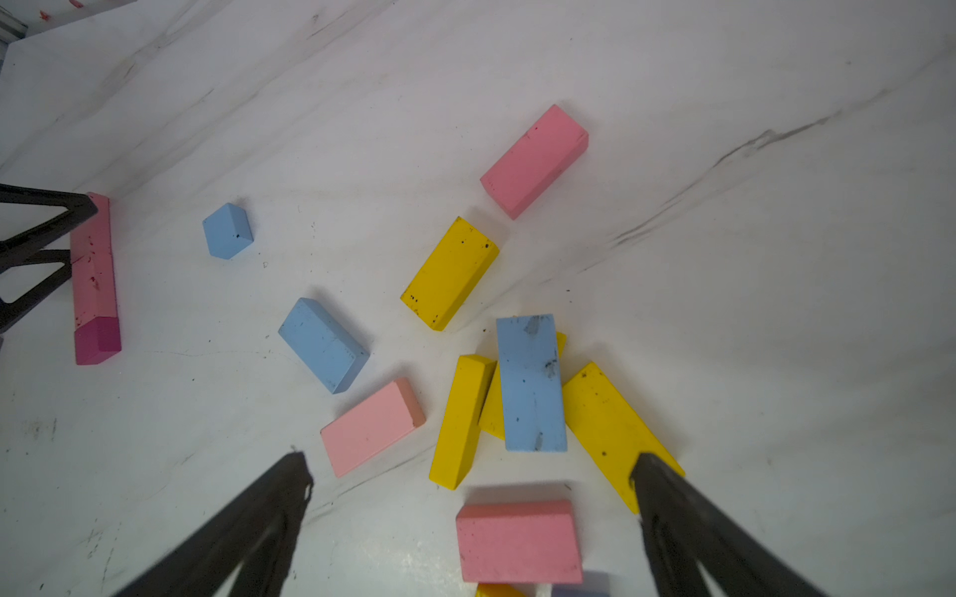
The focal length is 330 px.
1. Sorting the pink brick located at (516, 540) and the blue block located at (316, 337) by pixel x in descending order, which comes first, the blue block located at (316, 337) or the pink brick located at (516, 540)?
the pink brick
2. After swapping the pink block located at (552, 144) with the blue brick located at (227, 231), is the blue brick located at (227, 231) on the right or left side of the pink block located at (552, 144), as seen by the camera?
right
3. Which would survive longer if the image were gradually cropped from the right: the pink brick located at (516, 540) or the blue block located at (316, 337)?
the blue block
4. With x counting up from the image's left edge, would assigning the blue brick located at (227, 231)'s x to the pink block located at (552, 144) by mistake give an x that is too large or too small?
too small
